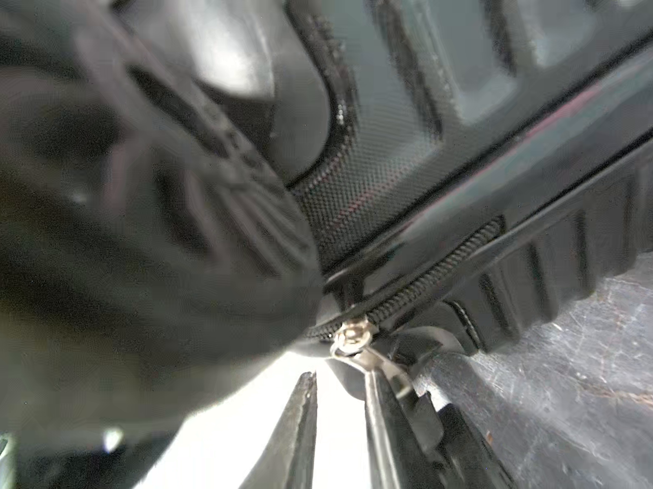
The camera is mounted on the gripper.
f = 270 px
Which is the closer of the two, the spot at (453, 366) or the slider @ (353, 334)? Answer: the slider @ (353, 334)
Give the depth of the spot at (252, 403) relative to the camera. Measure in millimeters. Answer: 260 millimeters
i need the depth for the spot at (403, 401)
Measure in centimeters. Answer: 9.4 centimeters
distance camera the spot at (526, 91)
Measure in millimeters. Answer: 61 millimeters
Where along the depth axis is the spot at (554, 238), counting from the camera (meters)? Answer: 0.091 meters
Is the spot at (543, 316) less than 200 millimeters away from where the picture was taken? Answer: yes
